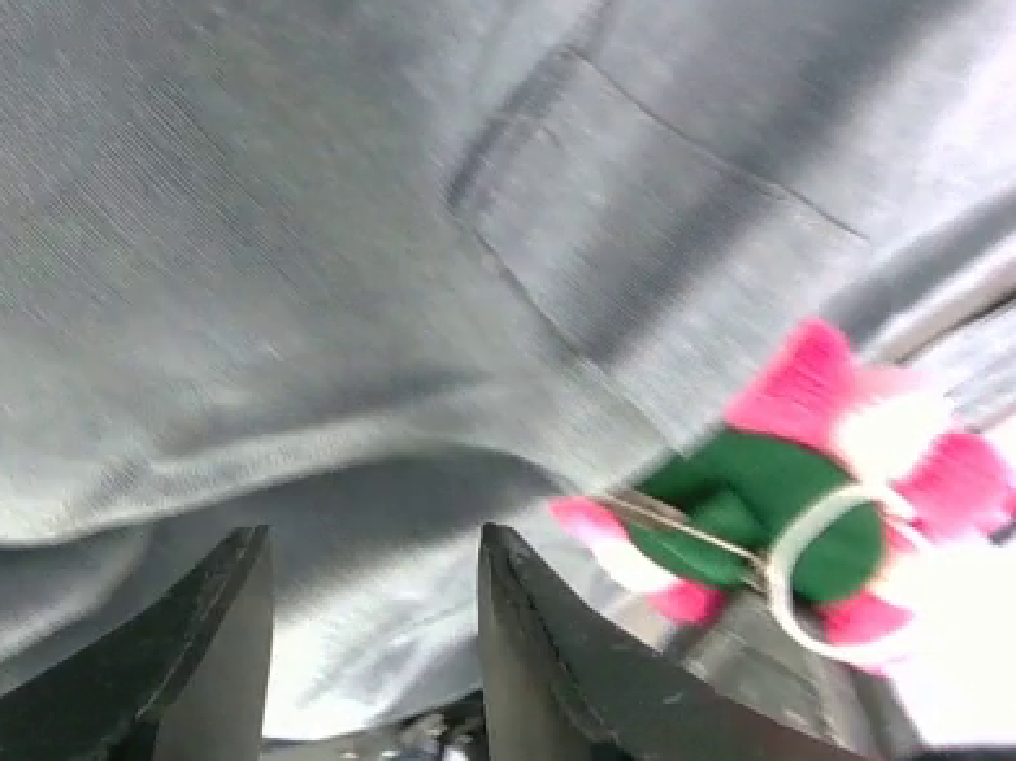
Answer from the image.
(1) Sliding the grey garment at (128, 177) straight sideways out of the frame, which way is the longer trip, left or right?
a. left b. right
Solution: b.
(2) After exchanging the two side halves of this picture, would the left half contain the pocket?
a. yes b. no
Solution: a.
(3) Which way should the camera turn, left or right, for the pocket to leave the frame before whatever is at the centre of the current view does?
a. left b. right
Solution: a.
